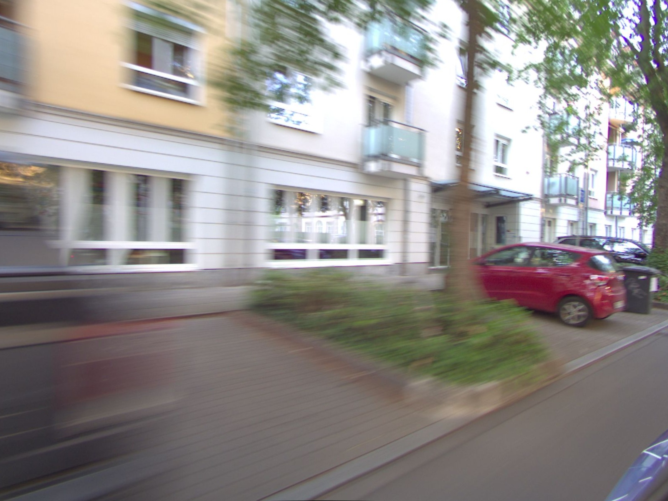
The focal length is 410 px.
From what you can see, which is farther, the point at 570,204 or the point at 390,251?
the point at 570,204

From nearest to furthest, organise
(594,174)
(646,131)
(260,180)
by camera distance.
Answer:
(260,180) < (646,131) < (594,174)

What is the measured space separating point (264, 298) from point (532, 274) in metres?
5.43

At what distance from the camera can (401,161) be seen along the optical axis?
11750 mm

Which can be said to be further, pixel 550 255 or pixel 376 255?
pixel 376 255

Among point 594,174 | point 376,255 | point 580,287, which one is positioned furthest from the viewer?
point 594,174

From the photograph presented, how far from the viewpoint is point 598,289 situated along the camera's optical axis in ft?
25.0

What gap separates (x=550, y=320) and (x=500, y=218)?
1414cm

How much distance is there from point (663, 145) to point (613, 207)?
1572cm

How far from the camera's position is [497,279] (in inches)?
354

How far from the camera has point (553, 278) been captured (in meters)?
8.18

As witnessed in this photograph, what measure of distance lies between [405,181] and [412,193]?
521 mm

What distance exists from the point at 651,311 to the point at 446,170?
7.23 meters

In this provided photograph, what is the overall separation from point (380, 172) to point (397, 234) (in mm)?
2054

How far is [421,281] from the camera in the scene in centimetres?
483

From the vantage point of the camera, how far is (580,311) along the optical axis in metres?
7.88

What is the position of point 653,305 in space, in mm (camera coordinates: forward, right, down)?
(10307, 7771, 1287)

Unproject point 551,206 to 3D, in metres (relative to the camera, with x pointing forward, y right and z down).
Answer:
(20.47, 10.60, -2.07)

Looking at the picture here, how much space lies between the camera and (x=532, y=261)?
27.9 ft

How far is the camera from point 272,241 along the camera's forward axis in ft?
33.9

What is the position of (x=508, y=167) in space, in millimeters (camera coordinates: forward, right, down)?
(19060, 7916, -3638)

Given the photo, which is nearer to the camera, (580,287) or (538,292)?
(580,287)

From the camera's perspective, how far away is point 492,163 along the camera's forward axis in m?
16.7
